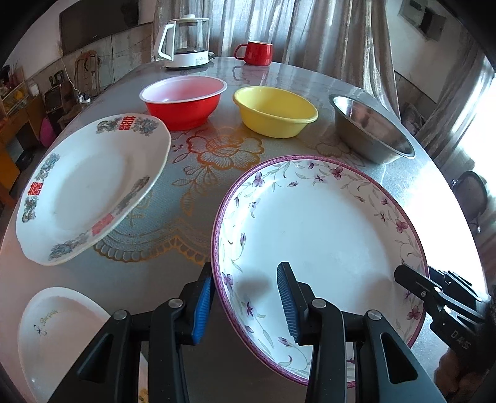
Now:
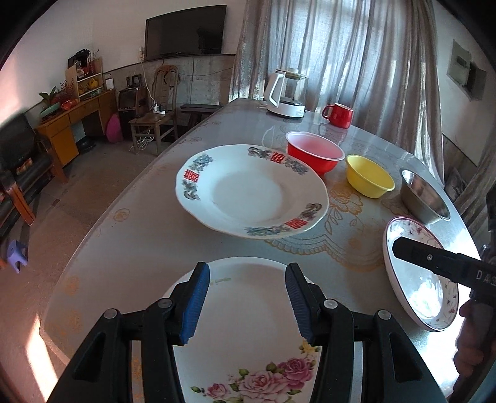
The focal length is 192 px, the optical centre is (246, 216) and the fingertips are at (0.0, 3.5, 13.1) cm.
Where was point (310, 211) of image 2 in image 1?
[130, 194]
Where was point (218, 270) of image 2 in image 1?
[40, 307]
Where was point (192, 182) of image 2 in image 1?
[34, 197]
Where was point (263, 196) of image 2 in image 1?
[102, 184]
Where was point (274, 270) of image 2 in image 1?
[70, 300]
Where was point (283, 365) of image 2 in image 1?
out of view
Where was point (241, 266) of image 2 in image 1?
[49, 300]
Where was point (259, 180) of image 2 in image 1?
[105, 161]
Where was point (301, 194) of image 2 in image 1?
[142, 165]
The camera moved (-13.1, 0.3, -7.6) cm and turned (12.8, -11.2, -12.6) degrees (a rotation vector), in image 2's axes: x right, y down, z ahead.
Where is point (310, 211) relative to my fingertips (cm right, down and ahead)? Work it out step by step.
Match in image 1: (130, 194)
Lens distortion: too large to triangulate
Estimated depth ≈ 21.3 cm
Right of the camera ≈ 7.4 cm
Down from the camera ≈ -0.6 cm
Offset = (right, down, depth) - fingertips = (7.4, -0.6, 21.3) - (0.0, 3.5, 13.1) = (7.4, -4.1, 8.2) cm
Is that point where the fingertips would close? no
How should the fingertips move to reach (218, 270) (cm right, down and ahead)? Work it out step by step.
Match in image 1: (40, 307)
Lens distortion: too large to triangulate
Estimated depth ≈ 15.9 cm
Right of the camera ≈ -2.4 cm
Down from the camera ≈ 4.7 cm
Offset = (right, down, depth) - fingertips = (-2.4, 4.7, 15.9) - (0.0, 3.5, 13.1) = (-2.4, 1.2, 2.8) cm
Is that point where the fingertips would close? no
